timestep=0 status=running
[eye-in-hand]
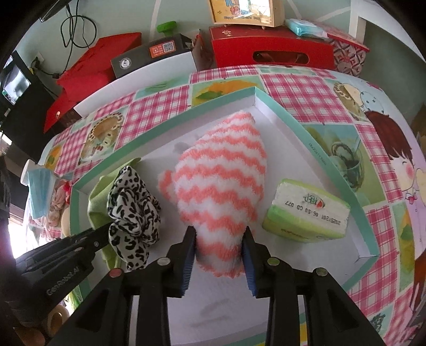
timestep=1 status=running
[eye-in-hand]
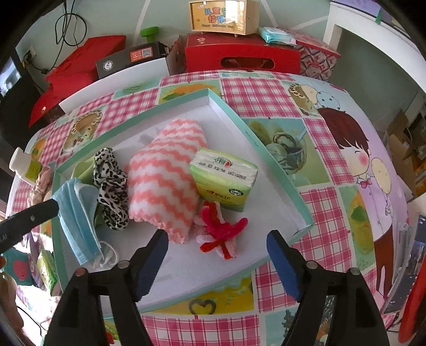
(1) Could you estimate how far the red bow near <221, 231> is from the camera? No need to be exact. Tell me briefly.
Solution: Roughly 5 inches from the viewpoint.
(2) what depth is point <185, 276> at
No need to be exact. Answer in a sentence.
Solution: It's about 6 inches away.
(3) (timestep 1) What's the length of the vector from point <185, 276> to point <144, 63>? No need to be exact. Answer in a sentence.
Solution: It comes to 18 inches.
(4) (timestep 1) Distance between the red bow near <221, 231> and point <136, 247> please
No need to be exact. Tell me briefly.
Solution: Roughly 4 inches in a straight line.
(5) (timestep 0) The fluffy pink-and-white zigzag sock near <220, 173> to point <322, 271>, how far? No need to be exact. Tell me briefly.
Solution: ~4 inches
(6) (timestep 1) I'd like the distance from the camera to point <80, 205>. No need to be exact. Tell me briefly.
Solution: 5 inches, roughly.
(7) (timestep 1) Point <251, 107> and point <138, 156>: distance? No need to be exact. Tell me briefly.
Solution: About 7 inches, straight-line.
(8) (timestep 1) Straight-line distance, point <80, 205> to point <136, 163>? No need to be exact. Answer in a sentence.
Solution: It's about 3 inches.
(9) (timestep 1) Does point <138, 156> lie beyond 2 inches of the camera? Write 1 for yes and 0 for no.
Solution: 1
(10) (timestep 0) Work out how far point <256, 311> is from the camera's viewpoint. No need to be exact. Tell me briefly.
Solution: Roughly 4 inches from the viewpoint.
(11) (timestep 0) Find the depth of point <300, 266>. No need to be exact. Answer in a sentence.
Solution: It's 5 inches away.
